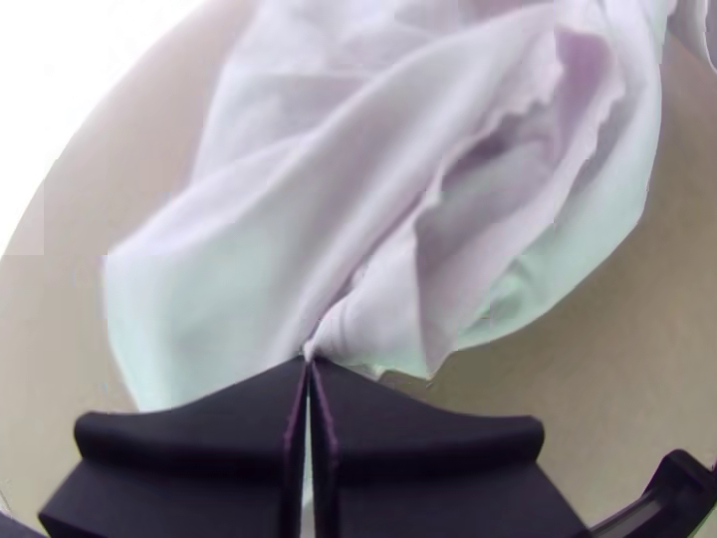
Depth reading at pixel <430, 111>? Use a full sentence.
The distance from the camera to pixel <430, 111> is 0.148 metres.
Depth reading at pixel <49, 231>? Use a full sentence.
The distance from the camera to pixel <49, 231> is 0.235 metres.
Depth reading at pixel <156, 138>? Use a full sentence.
The distance from the camera to pixel <156, 138> is 0.234 metres.
